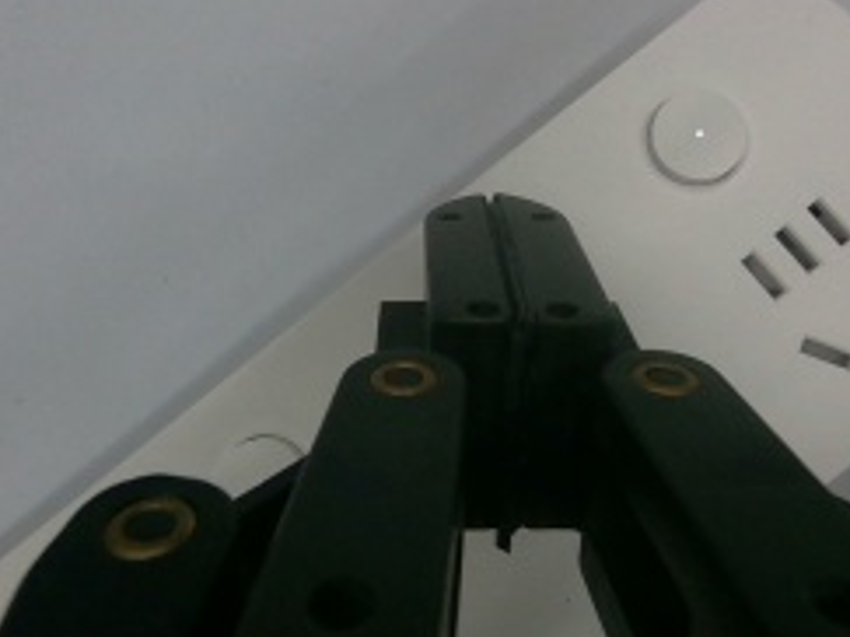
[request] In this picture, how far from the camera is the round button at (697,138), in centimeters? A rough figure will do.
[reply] Estimated at 12 cm.
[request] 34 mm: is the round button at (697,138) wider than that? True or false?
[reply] false
